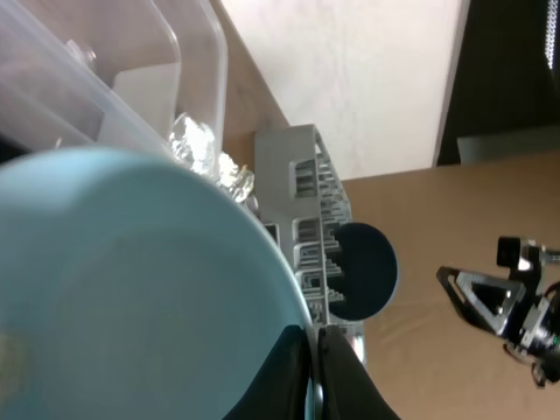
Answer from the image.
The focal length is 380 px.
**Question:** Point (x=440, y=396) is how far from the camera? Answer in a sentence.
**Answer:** I'd say 38.4 in.

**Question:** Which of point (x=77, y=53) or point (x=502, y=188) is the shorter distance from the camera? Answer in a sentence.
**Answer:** Point (x=77, y=53) is in front.

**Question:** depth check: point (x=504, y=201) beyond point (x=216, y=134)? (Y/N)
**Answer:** Y.

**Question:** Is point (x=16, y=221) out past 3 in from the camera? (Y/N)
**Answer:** Y.

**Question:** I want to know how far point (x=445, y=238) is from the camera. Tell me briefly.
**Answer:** Roughly 43.0 in.

